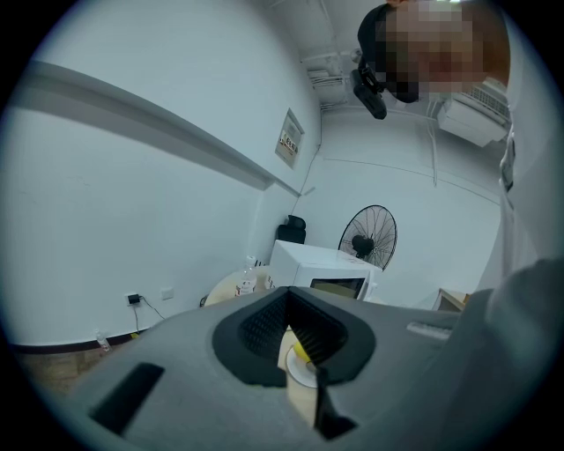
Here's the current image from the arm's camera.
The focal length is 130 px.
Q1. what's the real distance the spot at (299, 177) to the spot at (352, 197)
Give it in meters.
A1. They're about 0.76 metres apart.

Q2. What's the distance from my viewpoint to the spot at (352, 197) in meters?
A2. 1.64 metres or so.

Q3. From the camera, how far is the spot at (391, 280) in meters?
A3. About 1.34 metres.

